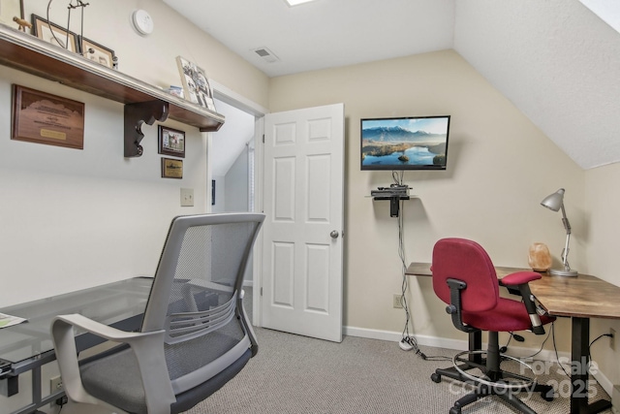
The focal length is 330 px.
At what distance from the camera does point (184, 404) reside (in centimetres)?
106

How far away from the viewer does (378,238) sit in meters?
3.00

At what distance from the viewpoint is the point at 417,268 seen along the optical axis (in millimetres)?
2623

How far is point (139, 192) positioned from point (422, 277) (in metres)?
2.29

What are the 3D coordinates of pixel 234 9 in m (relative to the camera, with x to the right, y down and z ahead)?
(-0.50, -1.33, 2.22)

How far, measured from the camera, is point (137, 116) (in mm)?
1848

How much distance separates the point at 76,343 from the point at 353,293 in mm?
2324

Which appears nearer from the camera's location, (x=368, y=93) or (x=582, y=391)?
(x=582, y=391)

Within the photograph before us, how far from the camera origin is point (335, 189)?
2.93m

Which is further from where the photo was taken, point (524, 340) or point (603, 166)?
point (524, 340)

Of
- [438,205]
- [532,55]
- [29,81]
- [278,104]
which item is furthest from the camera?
[278,104]

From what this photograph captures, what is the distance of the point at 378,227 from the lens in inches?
118

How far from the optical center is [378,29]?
8.14 ft

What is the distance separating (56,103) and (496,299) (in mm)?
2411

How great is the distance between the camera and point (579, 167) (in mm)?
2480

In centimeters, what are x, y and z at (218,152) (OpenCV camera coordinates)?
(-126, -75, 457)

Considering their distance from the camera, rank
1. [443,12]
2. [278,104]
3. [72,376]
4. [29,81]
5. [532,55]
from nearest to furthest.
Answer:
[72,376] → [29,81] → [532,55] → [443,12] → [278,104]

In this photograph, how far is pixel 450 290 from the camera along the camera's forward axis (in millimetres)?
1955

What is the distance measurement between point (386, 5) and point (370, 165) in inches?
45.9

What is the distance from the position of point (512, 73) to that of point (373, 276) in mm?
1893

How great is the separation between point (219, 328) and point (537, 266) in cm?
231

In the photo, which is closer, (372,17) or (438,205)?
(372,17)

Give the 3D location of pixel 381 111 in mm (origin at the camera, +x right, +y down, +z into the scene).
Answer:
(644, -859, 2998)
